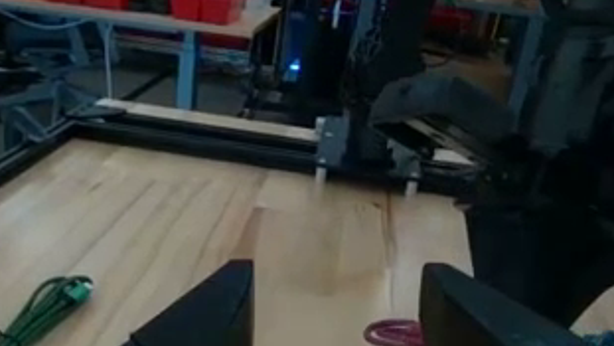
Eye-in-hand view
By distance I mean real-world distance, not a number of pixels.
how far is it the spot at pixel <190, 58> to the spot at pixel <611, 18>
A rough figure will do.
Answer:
219 centimeters
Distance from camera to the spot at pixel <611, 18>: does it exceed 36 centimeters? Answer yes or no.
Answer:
No
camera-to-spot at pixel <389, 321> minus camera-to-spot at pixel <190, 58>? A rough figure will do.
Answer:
-186 centimeters
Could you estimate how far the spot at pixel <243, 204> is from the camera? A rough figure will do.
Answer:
66 centimeters
